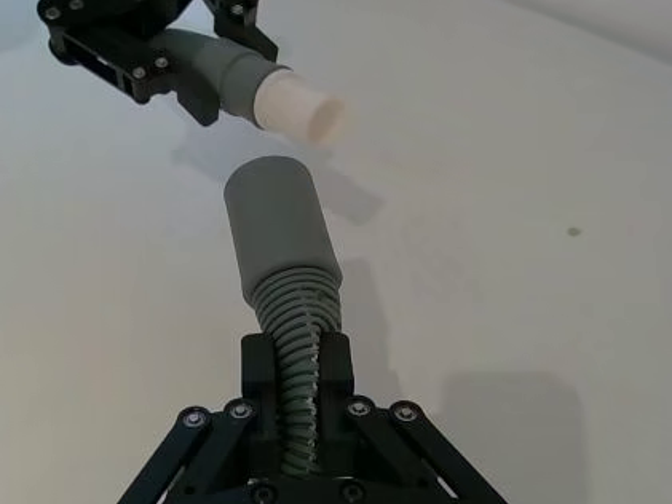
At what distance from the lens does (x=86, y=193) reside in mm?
378

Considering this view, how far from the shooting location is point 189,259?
0.33 metres

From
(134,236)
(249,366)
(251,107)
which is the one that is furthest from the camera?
(134,236)

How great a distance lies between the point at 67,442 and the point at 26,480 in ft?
0.07

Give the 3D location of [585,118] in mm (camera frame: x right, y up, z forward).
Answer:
(133, 71, 354)

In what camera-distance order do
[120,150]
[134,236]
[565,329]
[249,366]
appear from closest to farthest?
[249,366]
[565,329]
[134,236]
[120,150]

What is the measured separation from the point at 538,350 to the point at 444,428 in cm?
5.2

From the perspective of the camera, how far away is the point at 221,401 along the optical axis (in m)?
0.27

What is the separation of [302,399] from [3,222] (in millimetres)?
298

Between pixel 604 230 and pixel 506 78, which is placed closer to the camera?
pixel 604 230

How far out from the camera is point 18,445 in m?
0.26

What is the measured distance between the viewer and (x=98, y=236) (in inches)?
13.76

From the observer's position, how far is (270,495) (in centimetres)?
11.4

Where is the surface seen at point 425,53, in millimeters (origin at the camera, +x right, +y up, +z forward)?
(57, 130, 423)

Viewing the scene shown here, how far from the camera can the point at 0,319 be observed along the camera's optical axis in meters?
0.32

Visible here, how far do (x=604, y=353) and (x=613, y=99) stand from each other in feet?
0.55

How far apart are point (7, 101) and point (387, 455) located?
0.46 m

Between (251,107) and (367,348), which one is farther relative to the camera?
(367,348)

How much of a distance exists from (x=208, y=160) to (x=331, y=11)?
0.18m

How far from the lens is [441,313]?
0.28 meters

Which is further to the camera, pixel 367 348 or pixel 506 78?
pixel 506 78

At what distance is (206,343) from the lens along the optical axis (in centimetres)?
28.8

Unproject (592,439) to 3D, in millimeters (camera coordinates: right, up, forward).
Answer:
(92, -68, 234)
